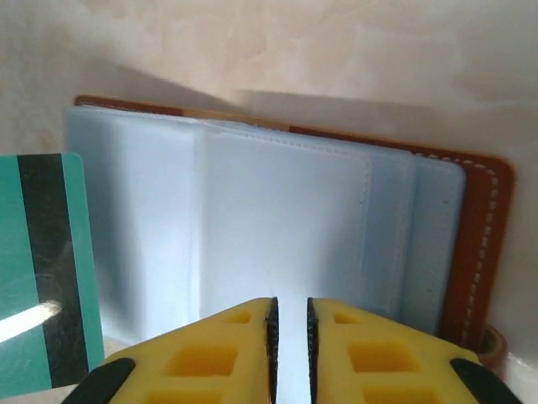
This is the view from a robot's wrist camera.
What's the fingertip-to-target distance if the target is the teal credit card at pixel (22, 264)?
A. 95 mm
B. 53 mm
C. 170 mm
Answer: A.
